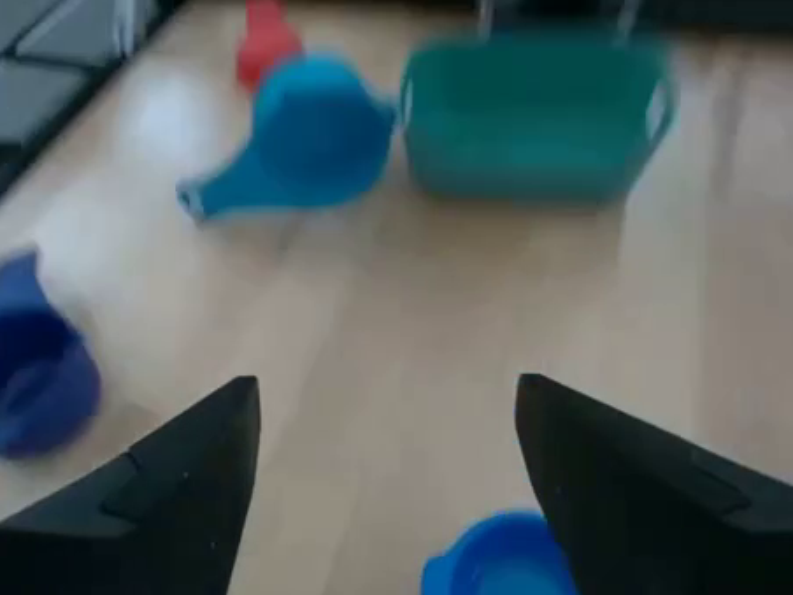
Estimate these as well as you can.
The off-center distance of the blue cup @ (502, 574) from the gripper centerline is fifty-six millimetres to the right.
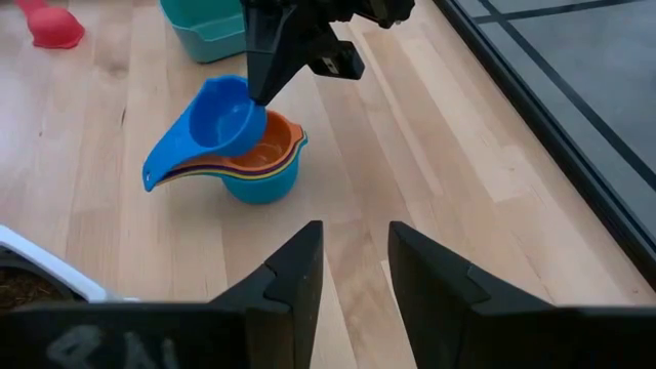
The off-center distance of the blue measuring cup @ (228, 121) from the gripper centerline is ninety-seven millimetres to the left.
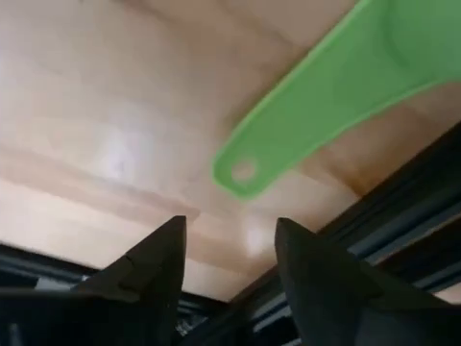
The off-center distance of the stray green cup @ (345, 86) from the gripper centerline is forty-three millimetres to the right.
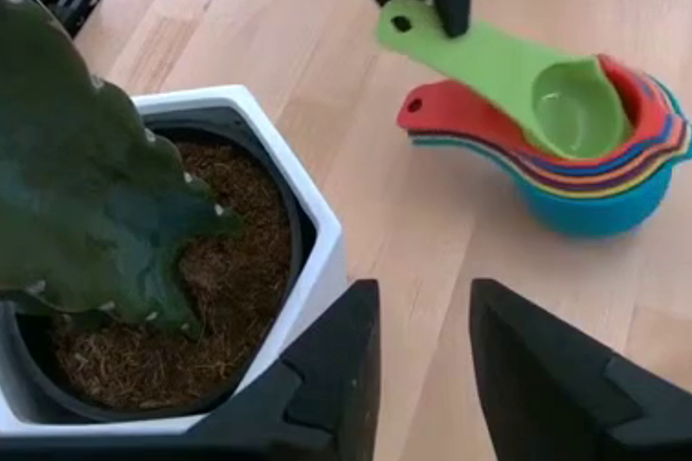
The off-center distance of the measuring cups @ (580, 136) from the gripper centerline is eighty-eight millimetres to the right.
